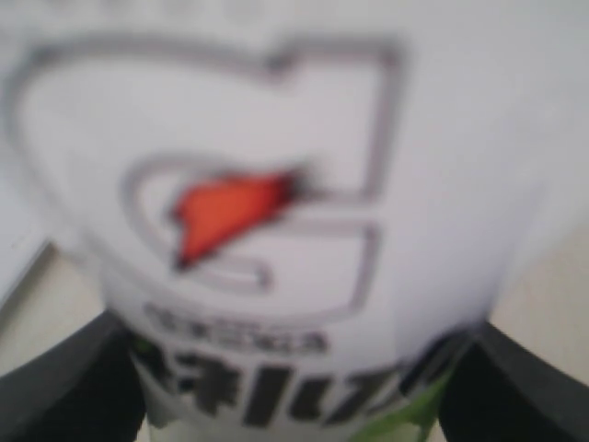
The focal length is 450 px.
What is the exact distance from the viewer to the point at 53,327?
15.2 centimetres

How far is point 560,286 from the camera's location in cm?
16.6

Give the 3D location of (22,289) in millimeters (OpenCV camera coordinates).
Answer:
(-95, 31, 161)

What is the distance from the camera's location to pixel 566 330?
0.506 ft

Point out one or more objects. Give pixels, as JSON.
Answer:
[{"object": "bottle", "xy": [275, 184]}]

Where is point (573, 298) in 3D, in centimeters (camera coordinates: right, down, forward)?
(10.0, 3.5, 16.2)

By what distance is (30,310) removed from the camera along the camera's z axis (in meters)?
0.156

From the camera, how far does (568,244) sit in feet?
0.587

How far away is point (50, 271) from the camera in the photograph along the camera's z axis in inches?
6.60

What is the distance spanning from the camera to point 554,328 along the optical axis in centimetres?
15.5

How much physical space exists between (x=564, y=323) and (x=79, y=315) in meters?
0.165

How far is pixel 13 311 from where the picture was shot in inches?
6.14
